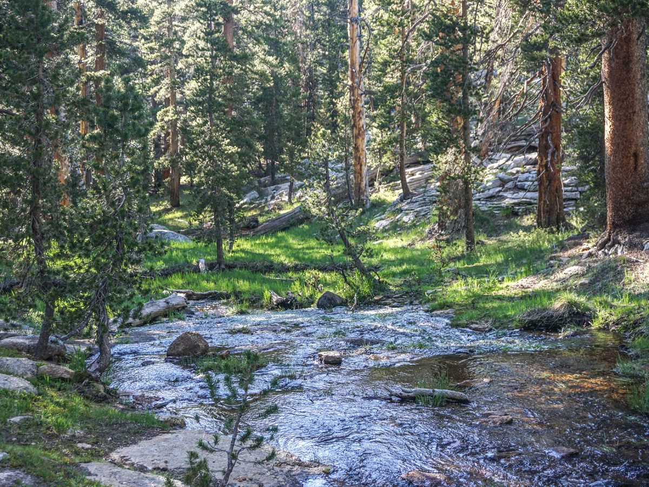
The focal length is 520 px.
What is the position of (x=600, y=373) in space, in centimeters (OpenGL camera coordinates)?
(330, -156, -627)

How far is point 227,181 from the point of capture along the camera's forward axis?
15312mm

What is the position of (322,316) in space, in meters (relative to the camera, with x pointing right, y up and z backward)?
(-0.04, -1.51, -10.78)

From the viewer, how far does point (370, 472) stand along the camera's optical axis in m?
4.31

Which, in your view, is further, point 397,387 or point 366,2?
point 366,2

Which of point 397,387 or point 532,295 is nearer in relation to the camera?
point 397,387

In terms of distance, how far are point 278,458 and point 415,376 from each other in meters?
2.65

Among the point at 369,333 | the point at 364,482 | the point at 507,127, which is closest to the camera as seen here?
the point at 364,482

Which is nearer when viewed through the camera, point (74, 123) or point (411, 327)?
point (74, 123)

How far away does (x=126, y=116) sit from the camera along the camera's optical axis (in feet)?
21.1

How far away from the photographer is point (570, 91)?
1355 centimetres

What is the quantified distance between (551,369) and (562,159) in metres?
9.59

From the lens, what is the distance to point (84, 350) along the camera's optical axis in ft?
25.2

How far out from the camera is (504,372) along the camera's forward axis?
21.6 feet

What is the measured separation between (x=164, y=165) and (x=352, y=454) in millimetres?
25660

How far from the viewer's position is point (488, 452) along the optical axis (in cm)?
454

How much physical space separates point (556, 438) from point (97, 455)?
393cm

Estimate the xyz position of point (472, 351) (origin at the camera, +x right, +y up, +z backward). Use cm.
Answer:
(217, -158, -769)

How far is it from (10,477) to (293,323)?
7150 millimetres

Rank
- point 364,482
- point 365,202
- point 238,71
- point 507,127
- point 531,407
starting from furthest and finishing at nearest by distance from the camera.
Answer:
point 238,71 → point 365,202 → point 507,127 → point 531,407 → point 364,482

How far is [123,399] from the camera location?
19.4 ft

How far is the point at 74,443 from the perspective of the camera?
4242 millimetres

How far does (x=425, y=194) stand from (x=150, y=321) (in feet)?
51.5
